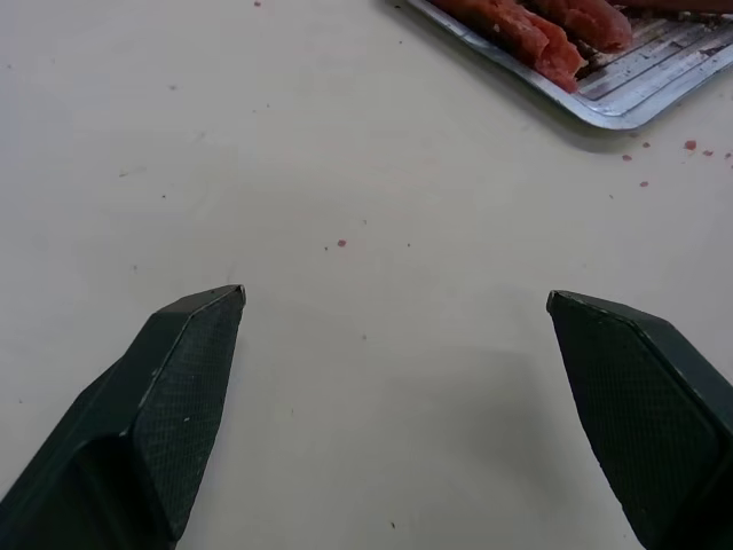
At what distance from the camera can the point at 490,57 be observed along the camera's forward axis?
17.3 cm

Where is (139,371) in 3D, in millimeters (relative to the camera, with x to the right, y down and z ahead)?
(-33, 14, 64)

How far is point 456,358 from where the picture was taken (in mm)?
110

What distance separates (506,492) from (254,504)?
51mm

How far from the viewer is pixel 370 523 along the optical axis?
0.090 m

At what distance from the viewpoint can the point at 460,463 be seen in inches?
3.75

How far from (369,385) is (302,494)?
0.027 meters

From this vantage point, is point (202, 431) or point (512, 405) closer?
point (202, 431)

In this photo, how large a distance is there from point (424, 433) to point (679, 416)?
5.1 centimetres

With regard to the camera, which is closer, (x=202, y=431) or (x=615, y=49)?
(x=202, y=431)

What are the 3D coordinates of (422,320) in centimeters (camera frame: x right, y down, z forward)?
(1.4, 1.1, 11.6)

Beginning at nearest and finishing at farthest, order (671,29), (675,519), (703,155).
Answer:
1. (675,519)
2. (703,155)
3. (671,29)

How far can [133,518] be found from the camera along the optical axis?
0.062 meters

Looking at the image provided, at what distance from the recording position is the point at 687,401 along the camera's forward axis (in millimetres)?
61

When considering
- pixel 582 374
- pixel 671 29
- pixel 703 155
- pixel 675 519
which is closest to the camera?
pixel 675 519

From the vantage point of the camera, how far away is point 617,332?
0.250ft

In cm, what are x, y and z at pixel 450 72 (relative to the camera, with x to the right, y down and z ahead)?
(3.2, -7.8, 17.0)

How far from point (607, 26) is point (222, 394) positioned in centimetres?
18.9

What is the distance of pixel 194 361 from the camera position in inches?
2.94

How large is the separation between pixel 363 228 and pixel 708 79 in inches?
5.59

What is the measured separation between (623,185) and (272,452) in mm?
131

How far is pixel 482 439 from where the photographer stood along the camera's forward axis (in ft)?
0.321

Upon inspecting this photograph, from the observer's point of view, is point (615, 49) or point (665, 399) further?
point (615, 49)
